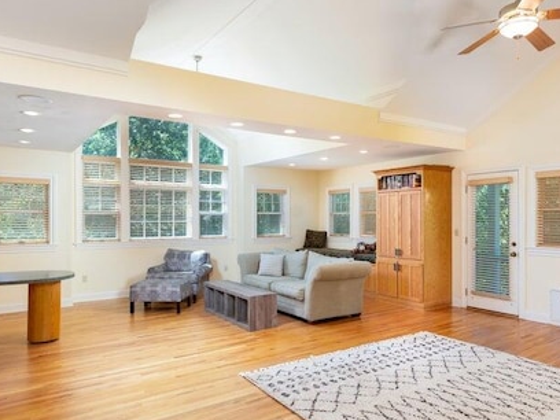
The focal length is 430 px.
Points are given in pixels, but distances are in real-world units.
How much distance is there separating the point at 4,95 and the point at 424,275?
18.6ft

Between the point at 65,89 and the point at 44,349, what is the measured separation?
288 cm

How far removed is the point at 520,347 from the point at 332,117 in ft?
11.1

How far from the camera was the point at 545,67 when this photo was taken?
18.2 ft

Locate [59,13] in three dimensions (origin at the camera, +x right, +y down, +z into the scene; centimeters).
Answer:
(-150, -135, 311)

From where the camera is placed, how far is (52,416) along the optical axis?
3.18 m

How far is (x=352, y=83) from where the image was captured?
19.6 ft

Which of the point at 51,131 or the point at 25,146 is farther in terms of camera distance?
the point at 25,146

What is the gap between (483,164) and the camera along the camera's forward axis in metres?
6.33

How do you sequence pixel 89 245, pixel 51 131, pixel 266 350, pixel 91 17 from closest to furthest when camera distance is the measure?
pixel 91 17
pixel 266 350
pixel 51 131
pixel 89 245

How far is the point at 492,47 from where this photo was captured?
16.3 feet

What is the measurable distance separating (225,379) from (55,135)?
12.7ft

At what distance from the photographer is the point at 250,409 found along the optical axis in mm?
3171

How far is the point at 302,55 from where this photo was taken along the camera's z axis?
567 cm

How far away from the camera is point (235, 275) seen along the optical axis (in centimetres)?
912

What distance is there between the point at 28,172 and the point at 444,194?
21.5 feet

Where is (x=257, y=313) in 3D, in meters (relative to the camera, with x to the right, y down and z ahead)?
(-0.27, 1.32, 5.41)

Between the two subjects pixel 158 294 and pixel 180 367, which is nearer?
pixel 180 367

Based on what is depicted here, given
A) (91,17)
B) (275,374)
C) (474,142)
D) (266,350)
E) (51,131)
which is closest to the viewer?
(91,17)

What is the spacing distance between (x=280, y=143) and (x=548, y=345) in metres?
5.18

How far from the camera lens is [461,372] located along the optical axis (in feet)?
12.2

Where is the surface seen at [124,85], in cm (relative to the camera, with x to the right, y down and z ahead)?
(-135, -109, 390)

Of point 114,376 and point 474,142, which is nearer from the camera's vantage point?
point 114,376
